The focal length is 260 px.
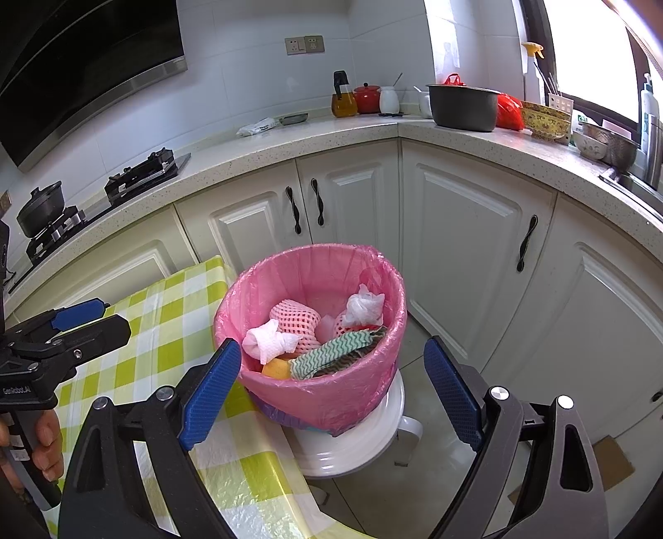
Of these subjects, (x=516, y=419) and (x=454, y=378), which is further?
(x=454, y=378)

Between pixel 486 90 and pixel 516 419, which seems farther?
pixel 486 90

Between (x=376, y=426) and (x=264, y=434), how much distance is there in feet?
0.632

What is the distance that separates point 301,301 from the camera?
0.452 metres

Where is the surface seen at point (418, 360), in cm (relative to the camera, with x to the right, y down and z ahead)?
(33.3, 33.7, 91.6)

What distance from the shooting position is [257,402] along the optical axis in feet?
0.951

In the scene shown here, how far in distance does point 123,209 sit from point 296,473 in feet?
1.875

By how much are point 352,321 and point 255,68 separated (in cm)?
108.0

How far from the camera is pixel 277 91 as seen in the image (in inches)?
34.49

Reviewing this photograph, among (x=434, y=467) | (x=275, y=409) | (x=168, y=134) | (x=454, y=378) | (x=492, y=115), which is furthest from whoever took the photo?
(x=168, y=134)

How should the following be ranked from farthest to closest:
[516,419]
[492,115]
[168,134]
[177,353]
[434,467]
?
1. [168,134]
2. [434,467]
3. [492,115]
4. [177,353]
5. [516,419]

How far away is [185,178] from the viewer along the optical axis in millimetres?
432

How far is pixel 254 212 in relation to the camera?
0.576 metres

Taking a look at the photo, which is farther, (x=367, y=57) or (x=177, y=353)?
(x=367, y=57)

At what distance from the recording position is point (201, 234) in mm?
541

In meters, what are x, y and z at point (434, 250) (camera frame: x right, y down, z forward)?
(0.295, -0.070, 0.705)

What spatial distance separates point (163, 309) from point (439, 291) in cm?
75.4

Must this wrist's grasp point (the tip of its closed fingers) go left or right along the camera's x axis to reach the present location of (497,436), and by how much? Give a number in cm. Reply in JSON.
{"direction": "right", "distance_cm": 4.7}

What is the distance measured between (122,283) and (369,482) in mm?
910

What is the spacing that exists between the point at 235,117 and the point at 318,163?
612mm

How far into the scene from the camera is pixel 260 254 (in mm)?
644

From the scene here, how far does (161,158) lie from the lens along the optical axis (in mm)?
551

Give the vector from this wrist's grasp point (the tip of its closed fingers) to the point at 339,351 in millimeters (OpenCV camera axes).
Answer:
(7, 58, 176)

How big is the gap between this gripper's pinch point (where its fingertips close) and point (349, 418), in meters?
0.175

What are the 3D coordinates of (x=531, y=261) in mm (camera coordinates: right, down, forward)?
(399, -26, 400)

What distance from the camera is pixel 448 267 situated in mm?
671

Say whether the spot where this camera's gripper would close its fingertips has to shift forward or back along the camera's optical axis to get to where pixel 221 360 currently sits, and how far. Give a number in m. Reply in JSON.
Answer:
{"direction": "back", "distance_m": 0.031}
